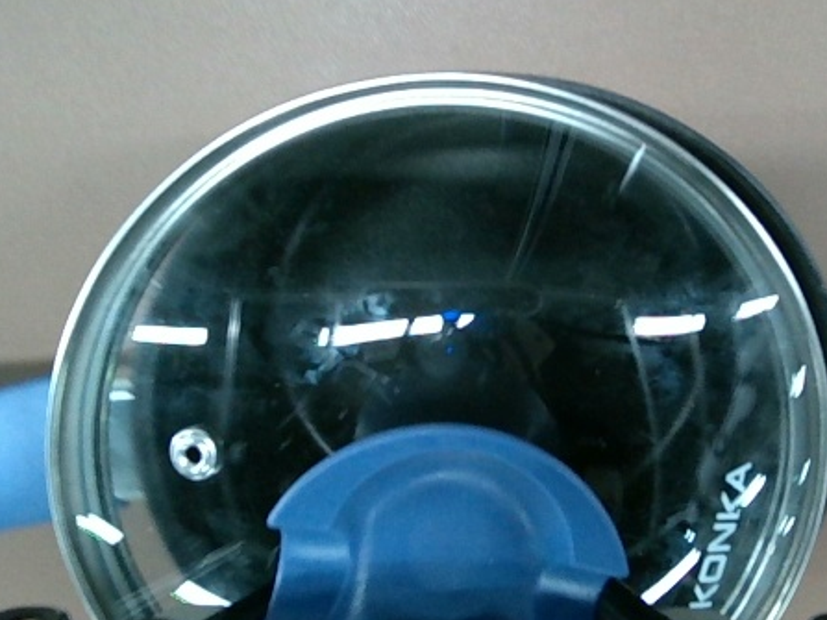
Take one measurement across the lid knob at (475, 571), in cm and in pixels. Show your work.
Physical size ≈ 6.1 cm
Endpoints: (278, 571), (626, 571)
Apparent size = 626 − 278 = 348 px
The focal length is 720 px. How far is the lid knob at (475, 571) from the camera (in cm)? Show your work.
Distance = focal length × physical size ÷ apparent size = 720 × 6.1 ÷ 348 = 12.6 cm
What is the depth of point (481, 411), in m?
0.159
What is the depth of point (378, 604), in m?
0.123
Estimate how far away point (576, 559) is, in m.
0.130
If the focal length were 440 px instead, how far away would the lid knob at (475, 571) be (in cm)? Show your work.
Distance = focal length × physical size ÷ apparent size = 440 × 6.1 ÷ 348 = 7.7 cm
